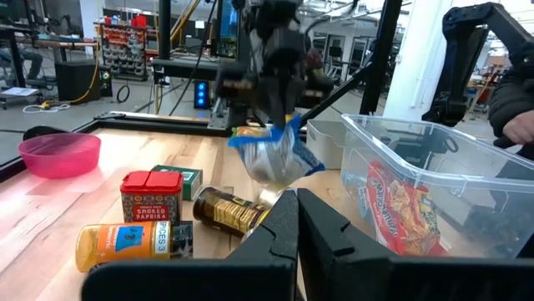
**In the wrist cam, what up/down offset separates the end effector's pointing axis from the orange bottle near (110,242)? (Unit: metres) Use a full sentence.**
In the wrist view, the vertical jog that puts the tool tip in line with the orange bottle near (110,242) is 0.121 m down.

**What's the sideways correction so the jaws line up with the orange bottle near (110,242)? (Unit: metres) Use a full sentence.**
With respect to the gripper tips, the lateral displacement of the orange bottle near (110,242) is 0.170 m to the left.

**Along the viewing direction, how far away is the orange bottle near (110,242)? (Unit: metres) Use a full sentence.**
In this image, the depth of the orange bottle near (110,242) is roughly 0.269 m.

